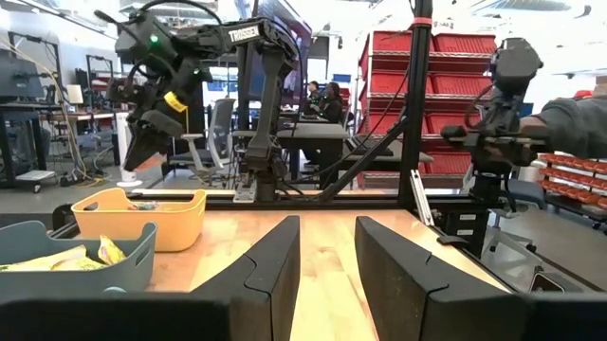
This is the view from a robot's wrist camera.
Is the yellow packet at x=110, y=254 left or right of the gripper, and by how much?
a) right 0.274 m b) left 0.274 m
b) left 0.274 m
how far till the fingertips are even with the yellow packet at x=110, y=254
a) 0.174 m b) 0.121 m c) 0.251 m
c) 0.251 m
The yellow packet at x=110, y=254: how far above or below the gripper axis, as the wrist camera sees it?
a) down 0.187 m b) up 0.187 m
a) down 0.187 m
